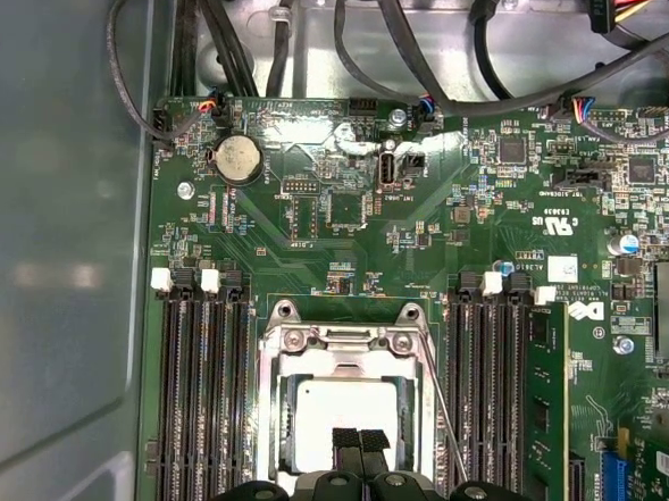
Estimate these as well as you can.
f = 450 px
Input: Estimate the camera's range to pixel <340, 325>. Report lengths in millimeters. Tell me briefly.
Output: The z-distance from the camera to pixel <340, 325> is 193 mm.
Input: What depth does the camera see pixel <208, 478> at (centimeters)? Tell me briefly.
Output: The range from the camera to pixel <208, 478> is 19.0 cm.
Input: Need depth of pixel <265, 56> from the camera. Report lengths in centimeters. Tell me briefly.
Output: Pixel <265, 56> is at a depth of 22.5 cm.
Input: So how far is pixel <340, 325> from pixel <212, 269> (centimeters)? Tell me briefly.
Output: Between pixel <340, 325> and pixel <212, 269>, the distance is 5.8 cm.
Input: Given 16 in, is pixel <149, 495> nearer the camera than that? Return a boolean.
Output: true
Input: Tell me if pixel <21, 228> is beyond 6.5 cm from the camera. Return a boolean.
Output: true
